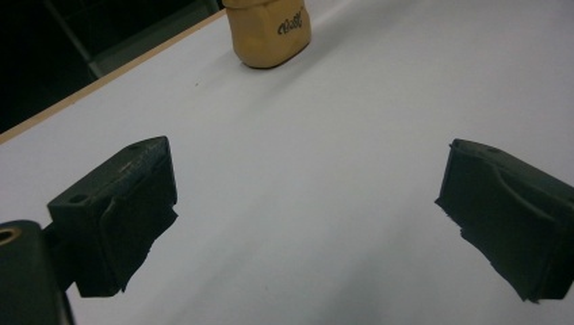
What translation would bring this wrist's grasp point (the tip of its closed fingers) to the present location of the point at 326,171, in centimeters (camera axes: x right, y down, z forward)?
(2.0, 1.0, 7.7)

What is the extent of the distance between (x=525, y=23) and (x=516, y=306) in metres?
0.249

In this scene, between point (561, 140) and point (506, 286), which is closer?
point (506, 286)

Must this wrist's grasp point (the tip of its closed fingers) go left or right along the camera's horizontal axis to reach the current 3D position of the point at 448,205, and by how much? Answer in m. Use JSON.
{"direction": "right", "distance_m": 0.045}

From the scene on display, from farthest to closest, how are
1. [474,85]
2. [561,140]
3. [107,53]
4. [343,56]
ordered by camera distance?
[107,53] > [343,56] > [474,85] > [561,140]

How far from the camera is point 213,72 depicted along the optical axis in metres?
0.326

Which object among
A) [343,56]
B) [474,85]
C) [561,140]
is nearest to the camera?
[561,140]

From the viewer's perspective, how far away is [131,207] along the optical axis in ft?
0.239

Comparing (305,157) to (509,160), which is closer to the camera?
(509,160)

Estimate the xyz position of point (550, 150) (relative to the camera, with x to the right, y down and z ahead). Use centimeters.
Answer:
(14.2, -0.6, 15.7)

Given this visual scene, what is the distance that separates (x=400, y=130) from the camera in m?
0.195

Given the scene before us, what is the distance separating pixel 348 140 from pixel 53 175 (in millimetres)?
255

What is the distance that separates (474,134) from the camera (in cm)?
17.7

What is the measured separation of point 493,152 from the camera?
0.078 metres

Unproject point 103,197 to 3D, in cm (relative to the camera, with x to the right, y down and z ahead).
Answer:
(-4.1, 0.8, 6.5)

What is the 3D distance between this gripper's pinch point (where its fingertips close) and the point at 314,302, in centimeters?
7.2

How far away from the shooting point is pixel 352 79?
0.251m

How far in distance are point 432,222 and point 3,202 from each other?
0.326 m

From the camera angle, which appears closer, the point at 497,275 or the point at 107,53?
the point at 497,275

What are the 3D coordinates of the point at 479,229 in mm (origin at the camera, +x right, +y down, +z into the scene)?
(52, 18, 78)

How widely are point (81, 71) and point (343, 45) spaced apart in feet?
5.034

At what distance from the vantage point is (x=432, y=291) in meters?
0.123

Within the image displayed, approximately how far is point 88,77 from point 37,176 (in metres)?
1.433

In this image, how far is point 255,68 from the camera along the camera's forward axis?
0.308 meters

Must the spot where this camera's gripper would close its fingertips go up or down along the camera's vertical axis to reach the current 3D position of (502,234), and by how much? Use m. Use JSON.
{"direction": "down", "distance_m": 0.022}

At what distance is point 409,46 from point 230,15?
0.168 metres

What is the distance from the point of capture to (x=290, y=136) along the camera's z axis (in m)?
0.217
